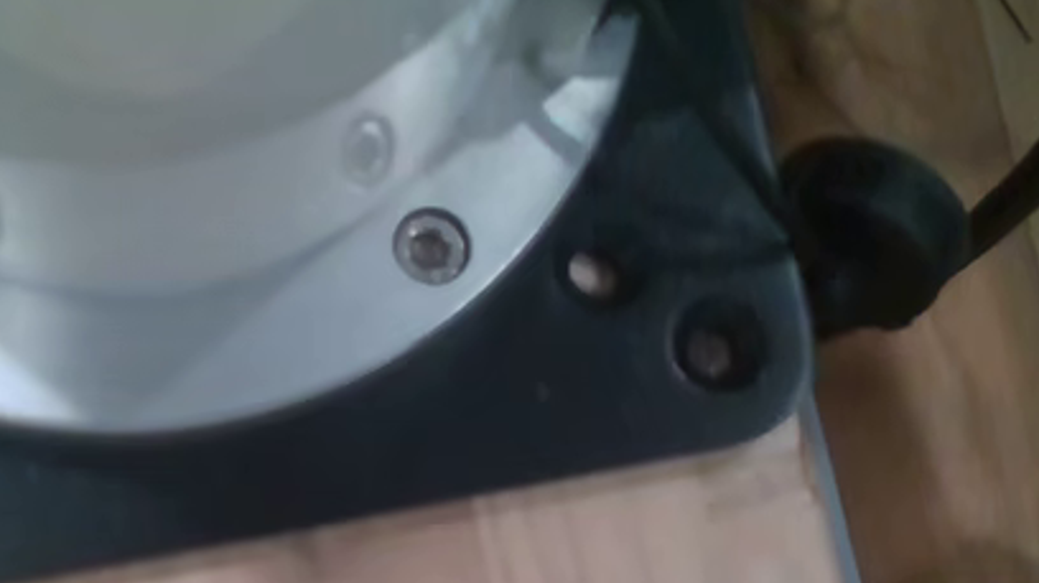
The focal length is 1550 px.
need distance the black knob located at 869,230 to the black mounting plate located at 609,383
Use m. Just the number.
0.04
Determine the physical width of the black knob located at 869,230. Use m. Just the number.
0.02
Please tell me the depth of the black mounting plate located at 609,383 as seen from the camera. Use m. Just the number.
0.19
